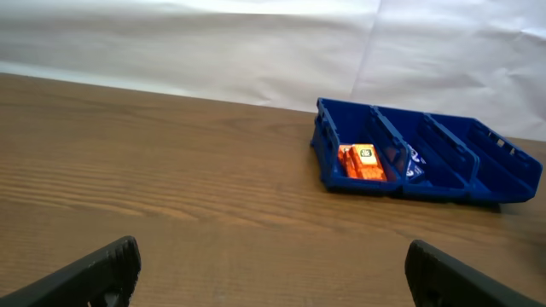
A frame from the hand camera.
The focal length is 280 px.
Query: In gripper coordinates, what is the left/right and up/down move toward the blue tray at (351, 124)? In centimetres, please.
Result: right by 12.6 centimetres; down by 10.0 centimetres
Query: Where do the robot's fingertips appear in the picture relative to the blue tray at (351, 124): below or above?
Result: below
